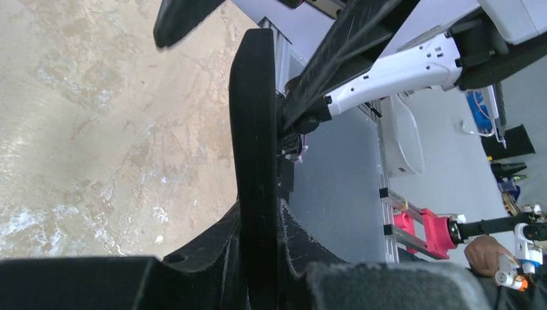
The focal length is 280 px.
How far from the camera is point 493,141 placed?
2341 millimetres

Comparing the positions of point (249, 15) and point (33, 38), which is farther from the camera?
point (249, 15)

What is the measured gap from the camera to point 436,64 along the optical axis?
0.376 m

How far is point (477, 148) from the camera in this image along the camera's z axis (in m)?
2.280

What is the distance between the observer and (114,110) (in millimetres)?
351

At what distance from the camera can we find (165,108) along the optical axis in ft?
1.334

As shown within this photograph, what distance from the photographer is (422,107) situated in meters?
2.676

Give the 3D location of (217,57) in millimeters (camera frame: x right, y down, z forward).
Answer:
(-114, -189, 522)

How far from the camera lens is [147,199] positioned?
348 millimetres

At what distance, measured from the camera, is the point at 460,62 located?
0.367 m

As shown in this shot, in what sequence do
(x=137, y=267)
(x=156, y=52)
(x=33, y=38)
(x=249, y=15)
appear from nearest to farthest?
(x=137, y=267) → (x=33, y=38) → (x=156, y=52) → (x=249, y=15)

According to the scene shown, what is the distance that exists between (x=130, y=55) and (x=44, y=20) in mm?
96

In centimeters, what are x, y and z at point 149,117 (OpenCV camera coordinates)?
(-17.9, -5.6, 38.4)

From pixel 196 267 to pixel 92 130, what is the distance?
1.104ft

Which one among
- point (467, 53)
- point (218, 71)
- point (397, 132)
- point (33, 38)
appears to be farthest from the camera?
point (397, 132)

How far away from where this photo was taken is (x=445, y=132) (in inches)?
96.99

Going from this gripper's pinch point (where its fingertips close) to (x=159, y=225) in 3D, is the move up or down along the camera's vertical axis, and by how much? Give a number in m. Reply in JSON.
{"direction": "down", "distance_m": 0.062}

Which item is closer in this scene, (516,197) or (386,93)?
(386,93)

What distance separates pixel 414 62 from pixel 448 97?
2.653 m

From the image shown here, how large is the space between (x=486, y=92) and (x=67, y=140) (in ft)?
2.406

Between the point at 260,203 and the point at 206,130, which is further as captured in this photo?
the point at 206,130

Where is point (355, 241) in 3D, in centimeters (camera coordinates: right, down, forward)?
(18.8, 20.2, 66.8)

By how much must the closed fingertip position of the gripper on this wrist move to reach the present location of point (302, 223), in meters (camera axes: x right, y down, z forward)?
(0.056, 0.105, 0.392)

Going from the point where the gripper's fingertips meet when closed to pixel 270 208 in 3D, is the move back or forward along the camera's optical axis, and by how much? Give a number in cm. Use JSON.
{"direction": "back", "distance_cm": 6.5}

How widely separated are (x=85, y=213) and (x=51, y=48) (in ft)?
0.647

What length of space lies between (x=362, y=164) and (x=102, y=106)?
68.1 centimetres

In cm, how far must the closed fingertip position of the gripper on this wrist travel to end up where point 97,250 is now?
24.7
